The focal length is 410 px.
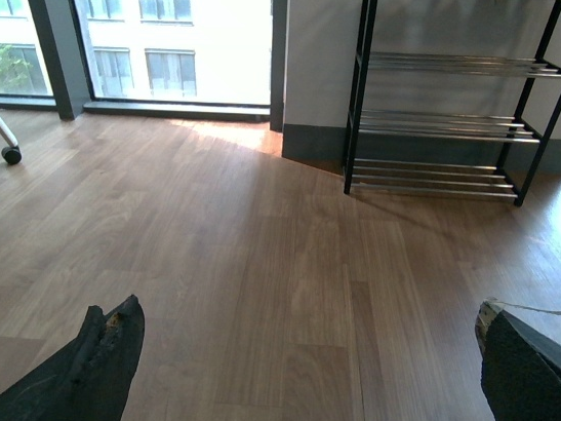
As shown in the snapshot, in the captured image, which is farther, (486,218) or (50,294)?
(486,218)

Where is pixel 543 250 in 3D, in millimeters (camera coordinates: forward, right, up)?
(982, 625, -95)

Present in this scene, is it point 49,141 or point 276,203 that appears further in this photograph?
point 49,141

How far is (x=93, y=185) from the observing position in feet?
3.948

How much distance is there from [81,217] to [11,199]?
246 mm

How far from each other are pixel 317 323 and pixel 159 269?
0.364 meters

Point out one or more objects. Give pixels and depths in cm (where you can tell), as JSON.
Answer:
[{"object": "black caster", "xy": [9, 154], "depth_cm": 130.9}, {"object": "shoe rack", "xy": [453, 117]}]

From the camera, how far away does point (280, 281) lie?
863 millimetres

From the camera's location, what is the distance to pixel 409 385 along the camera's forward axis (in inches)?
26.04

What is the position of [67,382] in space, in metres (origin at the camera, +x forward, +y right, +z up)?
(0.069, -0.037, -0.030)

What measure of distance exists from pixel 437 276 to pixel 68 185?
3.441ft

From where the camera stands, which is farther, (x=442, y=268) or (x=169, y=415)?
(x=442, y=268)

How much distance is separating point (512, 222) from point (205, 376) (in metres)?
0.878

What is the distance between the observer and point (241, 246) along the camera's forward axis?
3.157 feet

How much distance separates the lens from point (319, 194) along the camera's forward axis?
119.1cm

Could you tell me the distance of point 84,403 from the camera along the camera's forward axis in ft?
0.236

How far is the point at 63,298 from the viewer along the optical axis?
80.3 cm

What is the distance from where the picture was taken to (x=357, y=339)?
0.737 meters
